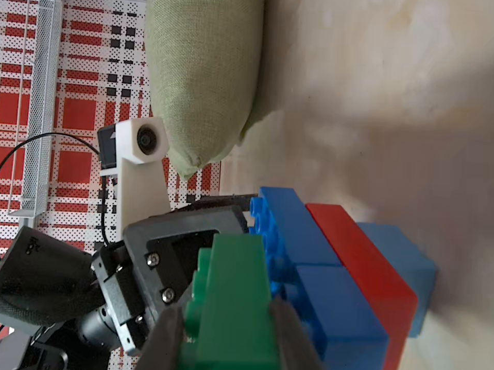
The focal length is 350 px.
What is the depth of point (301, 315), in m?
0.112
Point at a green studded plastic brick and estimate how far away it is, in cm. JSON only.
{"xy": [227, 365], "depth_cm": 7.4}
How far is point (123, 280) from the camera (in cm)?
21.9
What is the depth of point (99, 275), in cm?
22.9
